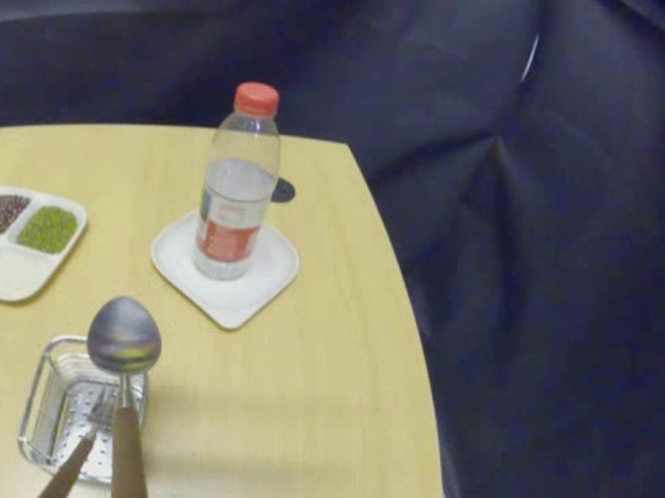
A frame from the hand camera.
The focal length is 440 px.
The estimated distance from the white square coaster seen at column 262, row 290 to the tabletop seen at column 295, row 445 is 17.9 cm.
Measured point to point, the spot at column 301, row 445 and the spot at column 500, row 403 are 62.3 cm apart.
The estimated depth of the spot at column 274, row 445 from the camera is 33.2 cm.
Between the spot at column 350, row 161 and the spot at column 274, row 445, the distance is 49.2 cm.
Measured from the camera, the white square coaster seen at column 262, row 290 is 43.7 cm away.
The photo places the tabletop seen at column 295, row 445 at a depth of 33.8 cm.
